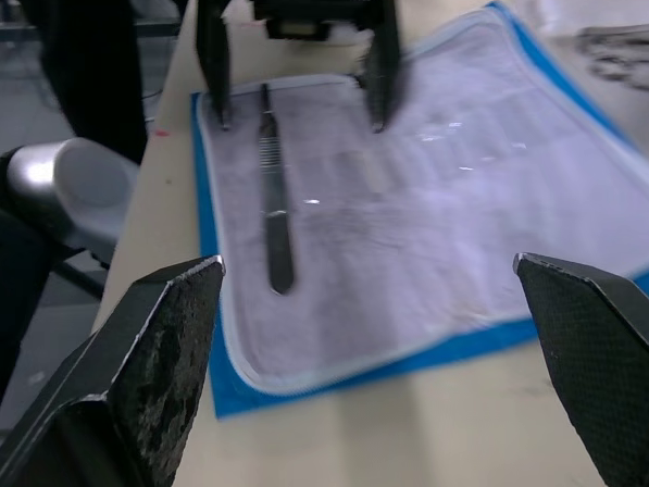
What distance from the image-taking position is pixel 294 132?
8.57 inches

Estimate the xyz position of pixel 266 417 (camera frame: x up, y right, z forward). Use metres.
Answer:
(-0.059, -0.019, 0.144)

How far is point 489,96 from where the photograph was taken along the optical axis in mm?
228

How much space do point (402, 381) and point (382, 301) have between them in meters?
0.03

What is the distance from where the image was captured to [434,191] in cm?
19.4

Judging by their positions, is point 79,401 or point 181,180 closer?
point 79,401

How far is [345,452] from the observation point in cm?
14.0

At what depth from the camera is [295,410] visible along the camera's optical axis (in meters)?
0.15

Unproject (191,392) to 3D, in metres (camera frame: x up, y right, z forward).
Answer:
(-0.027, -0.024, 0.077)

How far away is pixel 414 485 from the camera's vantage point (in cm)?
13.6

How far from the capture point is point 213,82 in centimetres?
21.4

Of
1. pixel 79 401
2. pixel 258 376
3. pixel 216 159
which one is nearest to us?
pixel 79 401

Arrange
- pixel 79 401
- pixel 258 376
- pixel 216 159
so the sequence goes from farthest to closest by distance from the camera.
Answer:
1. pixel 216 159
2. pixel 258 376
3. pixel 79 401

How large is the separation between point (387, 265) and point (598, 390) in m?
0.11

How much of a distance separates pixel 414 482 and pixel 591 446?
78 millimetres

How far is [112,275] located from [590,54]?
0.31 meters

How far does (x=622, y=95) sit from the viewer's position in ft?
0.83

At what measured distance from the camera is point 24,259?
303mm

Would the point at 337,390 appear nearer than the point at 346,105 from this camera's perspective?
Yes

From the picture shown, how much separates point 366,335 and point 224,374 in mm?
52

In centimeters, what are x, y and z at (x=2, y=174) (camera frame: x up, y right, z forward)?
(5.5, -25.5, 33.7)

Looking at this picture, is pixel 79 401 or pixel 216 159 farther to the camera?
pixel 216 159

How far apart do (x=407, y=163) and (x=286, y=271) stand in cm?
8.1
